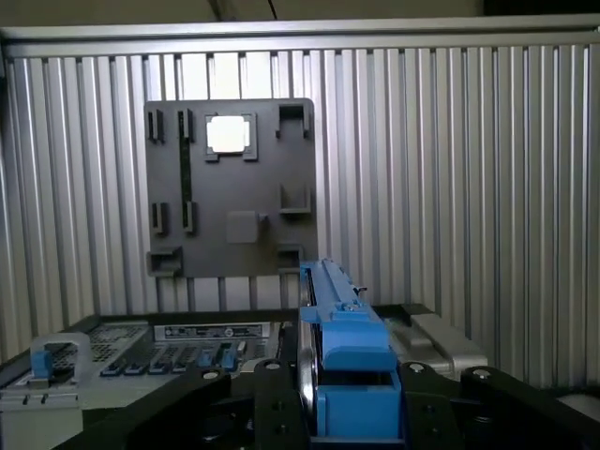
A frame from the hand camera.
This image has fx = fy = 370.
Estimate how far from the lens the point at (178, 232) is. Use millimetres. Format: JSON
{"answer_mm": 452}

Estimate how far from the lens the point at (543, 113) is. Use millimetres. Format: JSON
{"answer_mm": 476}

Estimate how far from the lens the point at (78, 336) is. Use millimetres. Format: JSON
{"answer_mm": 332}

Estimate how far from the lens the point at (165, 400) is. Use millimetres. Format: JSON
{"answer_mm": 96}

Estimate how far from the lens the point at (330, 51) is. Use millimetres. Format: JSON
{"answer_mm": 463}

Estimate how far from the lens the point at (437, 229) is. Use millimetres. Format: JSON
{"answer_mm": 472}

